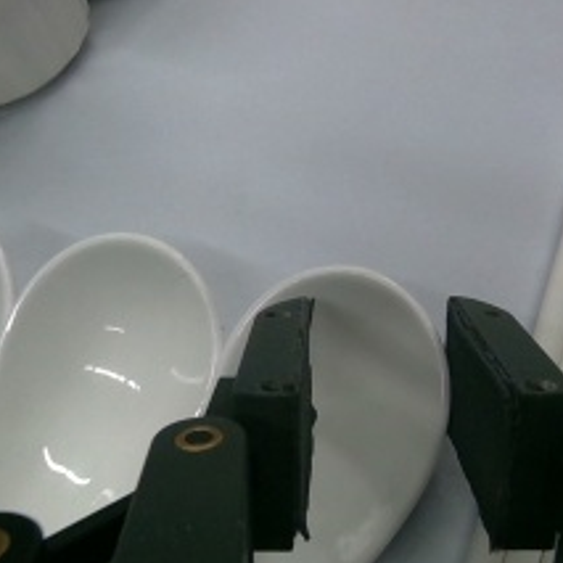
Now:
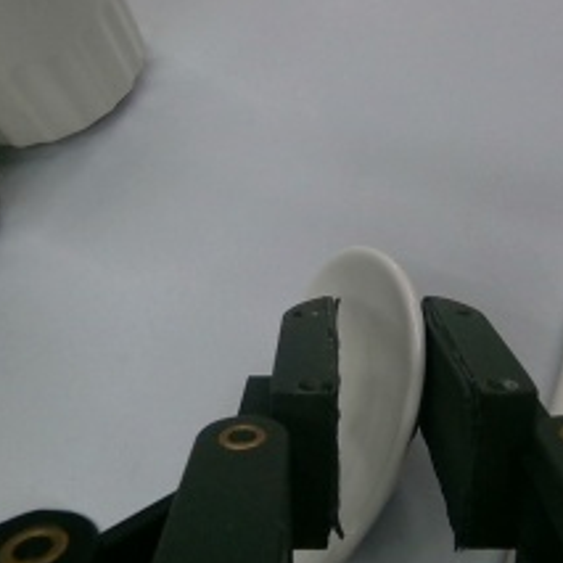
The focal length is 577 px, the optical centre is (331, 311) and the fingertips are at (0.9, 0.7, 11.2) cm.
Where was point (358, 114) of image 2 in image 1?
out of view
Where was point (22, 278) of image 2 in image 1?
[118, 85]
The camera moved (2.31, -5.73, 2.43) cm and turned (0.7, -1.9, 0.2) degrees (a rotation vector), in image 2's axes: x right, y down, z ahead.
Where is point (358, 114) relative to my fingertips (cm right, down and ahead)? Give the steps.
In image 1: out of view, so can't triangulate
Depth by eye: about 16.2 cm
Right of the camera = (x - centre x) * depth / focal length = (358 - 331) * 16.2 / 577 = 0.8 cm
Down from the camera = (y - centre y) * depth / focal length = (114 - 311) * 16.2 / 577 = -5.5 cm
From the fingertips = (right, down, depth) - fingertips = (0.8, -5.5, 16.2) - (0.9, 0.7, 11.2) = (-0.1, -6.2, 5.0) cm
Is that point where the fingertips would close? no
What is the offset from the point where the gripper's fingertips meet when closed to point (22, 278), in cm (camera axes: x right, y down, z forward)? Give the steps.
In image 1: (118, 85)
Lens distortion: small
Without the rotation = (118, 85) rotated by (-0.7, 1.9, -0.2) degrees = (140, 96)
Disparity in y = 96 - 278 = -182 px
Pixels from centre = 96 - 311 = -215 px
Depth = (focal length * move down - pixels from centre * move ahead) / disparity = (577 * (-5.73) - (-215) * 2.43) / (-182) = (-3306.21 - (-522.45)) / (-182) = -2783.76 / (-182) = 15.3 cm
Right of the camera = (x - centre x) * depth / focal length = (22 - 331) * 15.3 / 577 = -8.2 cm
Down from the camera = (y - centre y) * depth / focal length = (278 - 311) * 15.3 / 577 = -0.9 cm
From the fingertips = (right, down, depth) - fingertips = (-8.2, -0.9, 15.3) - (0.9, 0.7, 11.2) = (-9.1, -1.6, 4.1) cm
Is that point where the fingertips would close? no
